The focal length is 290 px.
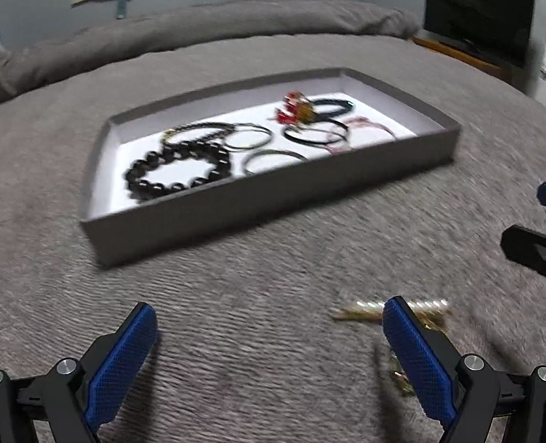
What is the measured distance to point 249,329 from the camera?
0.413 ft

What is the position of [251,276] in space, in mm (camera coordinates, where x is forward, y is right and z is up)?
(147, -11, -28)

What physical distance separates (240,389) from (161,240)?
93mm

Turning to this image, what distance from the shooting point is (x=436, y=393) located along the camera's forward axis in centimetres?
6.3

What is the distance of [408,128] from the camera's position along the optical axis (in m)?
0.272

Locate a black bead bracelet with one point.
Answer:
(180, 170)

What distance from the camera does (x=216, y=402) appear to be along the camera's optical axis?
0.105 m

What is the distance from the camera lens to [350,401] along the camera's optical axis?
0.111 meters

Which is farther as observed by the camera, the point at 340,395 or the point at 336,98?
the point at 336,98

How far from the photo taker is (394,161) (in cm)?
19.4

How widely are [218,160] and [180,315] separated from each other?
0.127 meters

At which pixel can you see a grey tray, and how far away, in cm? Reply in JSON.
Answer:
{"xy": [271, 199], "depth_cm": 17.2}

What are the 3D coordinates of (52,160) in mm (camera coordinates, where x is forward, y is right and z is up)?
(269, -259, 73)

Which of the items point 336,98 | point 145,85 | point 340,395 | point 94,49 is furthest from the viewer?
point 94,49

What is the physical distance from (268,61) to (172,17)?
1.406 ft

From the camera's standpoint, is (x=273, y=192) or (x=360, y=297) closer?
(x=360, y=297)

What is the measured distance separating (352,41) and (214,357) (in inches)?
34.00

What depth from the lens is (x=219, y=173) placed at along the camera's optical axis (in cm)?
20.3

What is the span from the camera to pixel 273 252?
0.158 meters

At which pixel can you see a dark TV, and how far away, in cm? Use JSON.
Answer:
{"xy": [479, 20], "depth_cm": 96.2}
